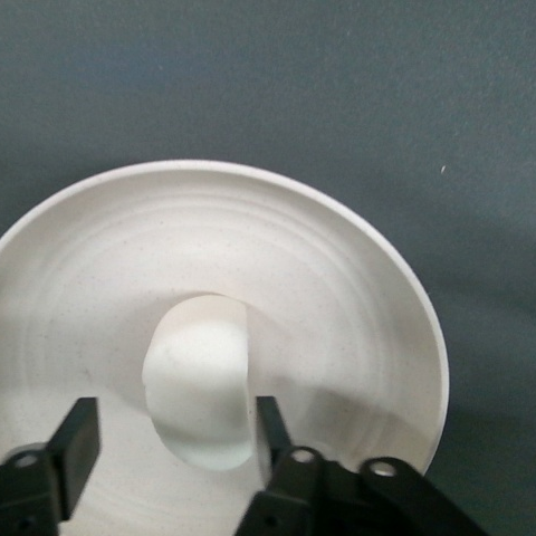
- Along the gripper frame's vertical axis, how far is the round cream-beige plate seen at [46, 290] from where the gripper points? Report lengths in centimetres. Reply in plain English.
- The gripper's vertical error to the round cream-beige plate seen at [46, 290], expressed in its own frame, is 5.3 centimetres up.
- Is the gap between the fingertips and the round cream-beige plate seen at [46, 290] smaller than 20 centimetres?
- Yes
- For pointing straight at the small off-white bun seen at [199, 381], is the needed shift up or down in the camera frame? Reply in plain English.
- For the jaws to point directly at the small off-white bun seen at [199, 381], the camera frame direction is up.
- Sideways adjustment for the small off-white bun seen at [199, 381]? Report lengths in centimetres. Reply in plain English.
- The off-center distance of the small off-white bun seen at [199, 381] from the gripper centerline is 0.9 centimetres right.
